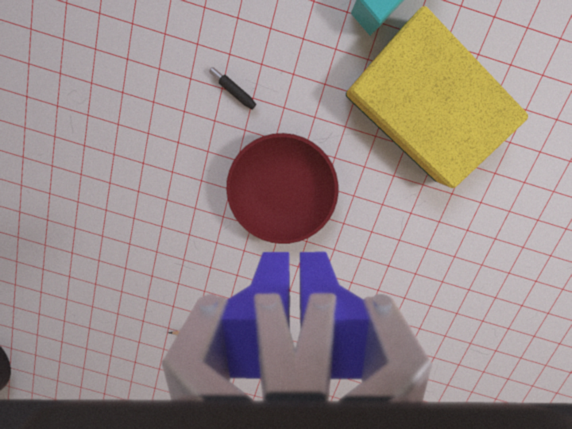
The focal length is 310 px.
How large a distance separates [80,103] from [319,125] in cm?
19.8

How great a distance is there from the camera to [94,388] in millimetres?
339

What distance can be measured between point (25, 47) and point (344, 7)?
0.827 ft

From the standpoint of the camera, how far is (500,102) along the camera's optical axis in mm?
215

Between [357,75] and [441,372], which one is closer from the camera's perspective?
[357,75]

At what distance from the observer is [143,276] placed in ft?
0.98

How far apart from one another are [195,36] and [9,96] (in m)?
0.17

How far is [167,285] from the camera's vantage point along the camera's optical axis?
0.988ft

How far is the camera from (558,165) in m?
0.26

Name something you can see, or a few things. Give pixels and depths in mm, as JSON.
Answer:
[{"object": "bowl", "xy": [282, 188], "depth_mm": 267}, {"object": "plug", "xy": [233, 89], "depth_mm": 243}, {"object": "sponge", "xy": [436, 100], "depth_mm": 217}]

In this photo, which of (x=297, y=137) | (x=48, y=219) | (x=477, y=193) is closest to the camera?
(x=297, y=137)

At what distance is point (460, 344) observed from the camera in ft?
0.99

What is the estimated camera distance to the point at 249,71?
0.25 metres

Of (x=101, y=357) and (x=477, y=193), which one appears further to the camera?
(x=101, y=357)

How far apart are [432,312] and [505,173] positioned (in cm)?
13.8

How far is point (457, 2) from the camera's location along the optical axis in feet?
0.75

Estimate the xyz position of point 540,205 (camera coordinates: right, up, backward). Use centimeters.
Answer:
(21.4, 0.8, -26.4)

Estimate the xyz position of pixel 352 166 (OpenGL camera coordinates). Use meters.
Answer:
(0.055, 0.040, -0.263)
